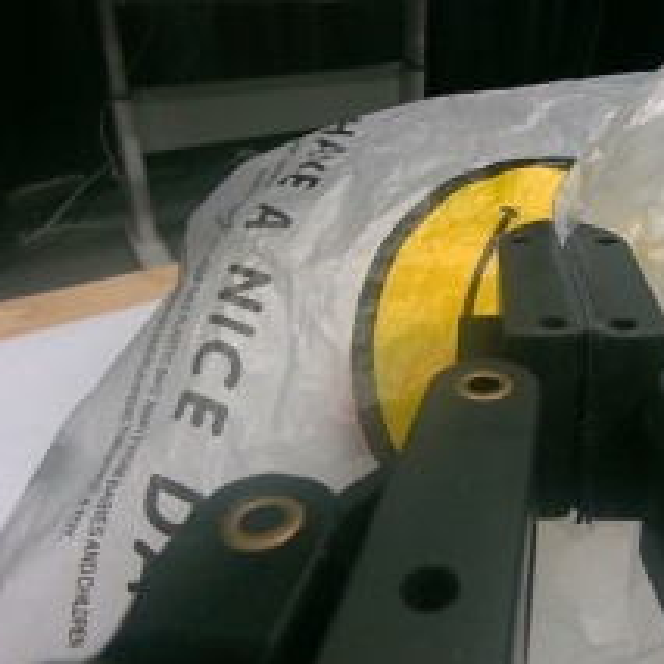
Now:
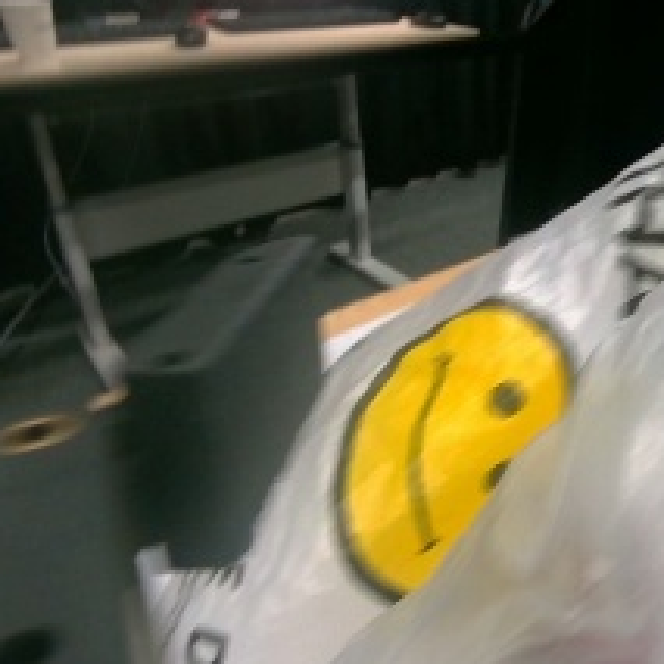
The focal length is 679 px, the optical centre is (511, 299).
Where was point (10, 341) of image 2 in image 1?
[58, 226]
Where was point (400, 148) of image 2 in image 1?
[461, 77]
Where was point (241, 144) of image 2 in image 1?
[301, 54]
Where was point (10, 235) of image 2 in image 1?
[66, 120]
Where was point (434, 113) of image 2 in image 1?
[497, 47]
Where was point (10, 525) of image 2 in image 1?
on the gripper
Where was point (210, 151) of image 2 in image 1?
[269, 57]
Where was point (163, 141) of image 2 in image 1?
[224, 41]
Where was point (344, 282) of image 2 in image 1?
hidden
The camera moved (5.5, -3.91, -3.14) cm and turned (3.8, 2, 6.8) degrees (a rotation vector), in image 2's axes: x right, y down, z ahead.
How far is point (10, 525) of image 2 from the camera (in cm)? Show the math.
Same point in image 1: it moves with the camera, so can't triangulate
Depth by eye ~ 5.6 cm
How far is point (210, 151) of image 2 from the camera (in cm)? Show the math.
Same point in image 1: (269, 57)
Lens distortion: small
With the camera's turn undone = (269, 57) rotated by (-3.8, -2, -6.8) degrees = (223, 135)
Parallax in y = 135 - 151 = -16 px
Pixels from centre = 135 - 299 = -164 px
Depth = (focal length * move down - pixels from centre * move ahead) / parallax = (679 * (-3.91) - (-164) * (-3.14)) / (-16) = (-2654.89 - 514.96) / (-16) = -3169.85 / (-16) = 198.1 cm
